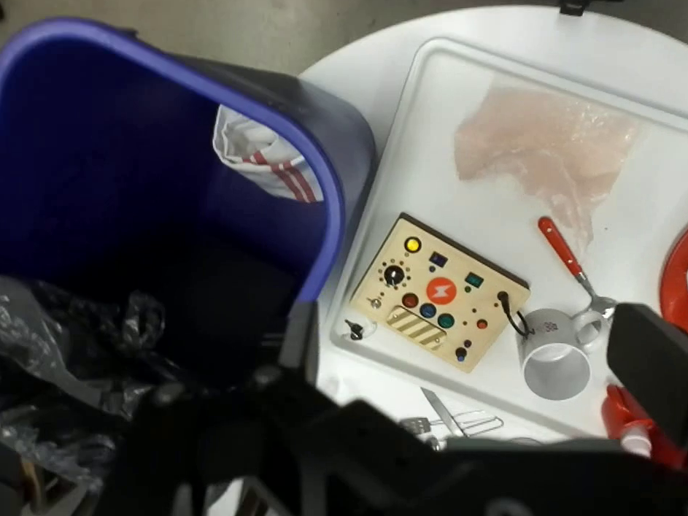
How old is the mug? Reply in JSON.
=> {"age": null, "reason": "can't tell from the photo"}
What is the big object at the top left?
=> It is a blue plastic bin with a cloth hanging over its rim.
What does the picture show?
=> A view from above of a white round table with a tray holding a wooden panel of buttons and lights, a mug and a red-handled utensil, next to a large blue bin.
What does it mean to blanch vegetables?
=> Boil briefly, then chill in ice water.
Estimate depth: the point at column 567, row 252. (Unit: centimetres)
=> 66.8 cm.
